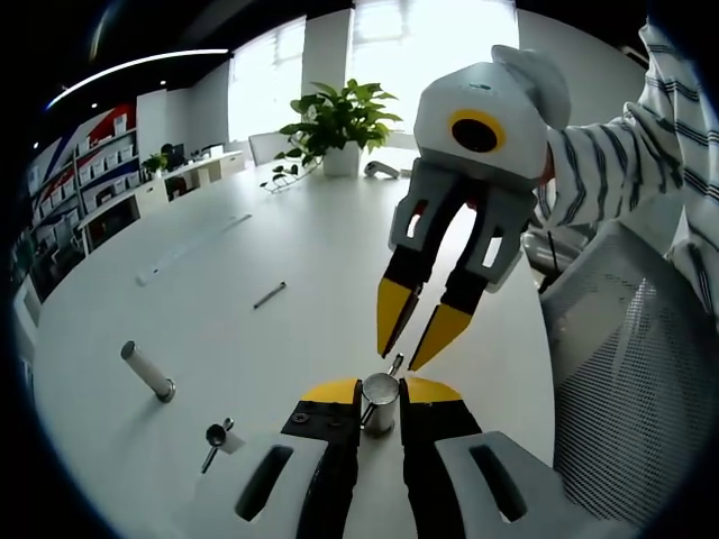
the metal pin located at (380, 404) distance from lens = 0.110 metres
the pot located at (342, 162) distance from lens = 0.743 metres
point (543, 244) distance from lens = 1.064 metres
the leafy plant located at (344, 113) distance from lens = 0.628 metres
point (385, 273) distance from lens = 0.143 metres
